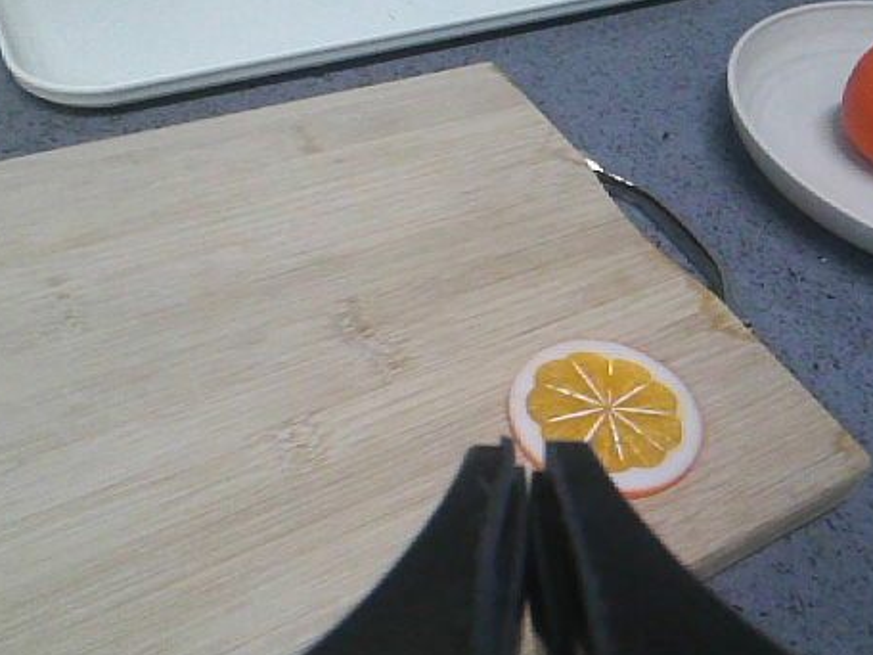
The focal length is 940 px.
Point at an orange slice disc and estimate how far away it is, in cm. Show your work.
Position in the image: (607, 414)
Endpoints: (514, 385), (700, 444)
Size in pixels = sqrt((700 - 514)^2 + (444 - 385)^2) = 195 px
Physical size: about 5.9 cm
Distance = focal length * physical size / size in pixels = 940 * 5.9 / 195 = 28.4 cm
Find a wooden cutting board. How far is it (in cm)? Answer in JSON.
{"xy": [259, 370], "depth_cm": 28.4}
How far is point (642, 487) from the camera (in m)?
0.267
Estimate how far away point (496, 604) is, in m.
0.087
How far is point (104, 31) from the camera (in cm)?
42.2
